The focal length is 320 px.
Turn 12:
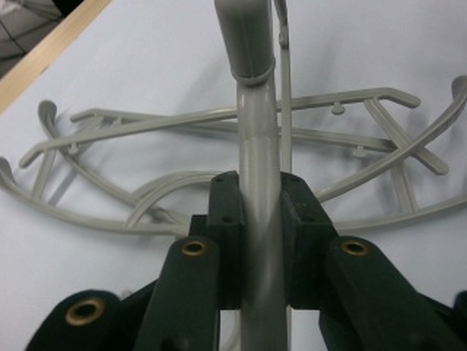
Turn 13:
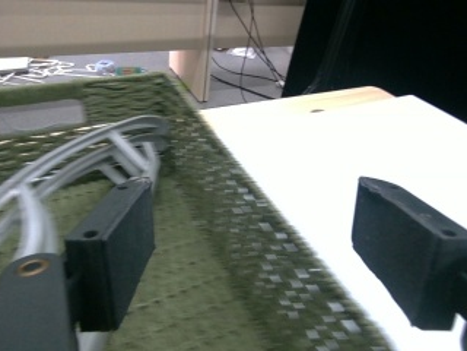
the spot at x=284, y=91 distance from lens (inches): 67.9
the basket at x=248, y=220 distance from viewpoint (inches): 9.3
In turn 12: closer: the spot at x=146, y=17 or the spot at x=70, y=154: spot at x=70, y=154
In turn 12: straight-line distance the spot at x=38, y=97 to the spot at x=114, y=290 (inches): 10.8
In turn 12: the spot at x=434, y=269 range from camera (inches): 8.4
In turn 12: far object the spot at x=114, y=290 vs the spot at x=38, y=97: spot at x=38, y=97
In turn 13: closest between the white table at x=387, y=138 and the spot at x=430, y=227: spot at x=430, y=227
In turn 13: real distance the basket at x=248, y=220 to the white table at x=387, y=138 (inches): 16.1
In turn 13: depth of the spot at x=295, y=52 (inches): 60.8
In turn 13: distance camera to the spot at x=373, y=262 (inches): 3.7
